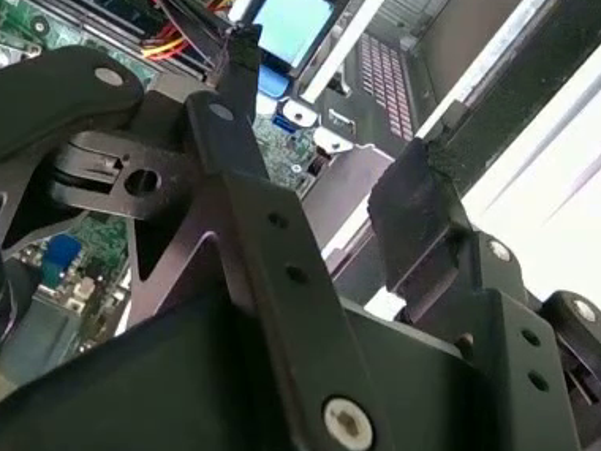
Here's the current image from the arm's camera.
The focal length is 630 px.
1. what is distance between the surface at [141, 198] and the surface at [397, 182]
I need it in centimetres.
6.7 centimetres.
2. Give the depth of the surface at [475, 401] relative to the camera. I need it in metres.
0.086 metres.
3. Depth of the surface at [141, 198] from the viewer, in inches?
4.0 inches.
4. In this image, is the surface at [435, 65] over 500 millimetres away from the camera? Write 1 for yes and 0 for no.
0
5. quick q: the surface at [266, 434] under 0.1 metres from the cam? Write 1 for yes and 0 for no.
1
